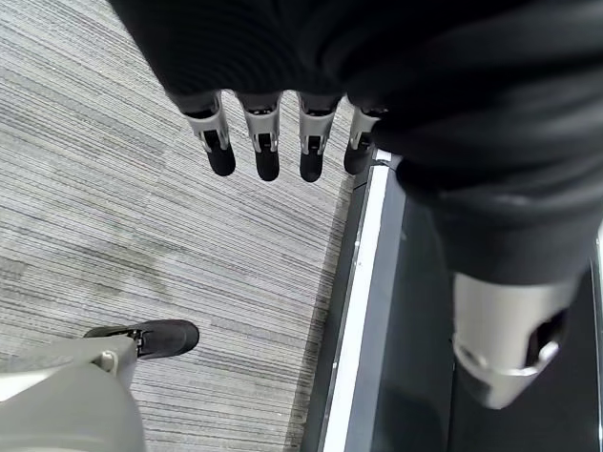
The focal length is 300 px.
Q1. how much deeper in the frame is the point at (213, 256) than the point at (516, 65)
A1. 60.3 cm.

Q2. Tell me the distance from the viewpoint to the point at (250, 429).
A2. The depth is 60.1 cm.

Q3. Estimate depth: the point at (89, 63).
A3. I'd estimate 63.0 cm.

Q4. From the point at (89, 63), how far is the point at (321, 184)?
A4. approx 55.5 cm

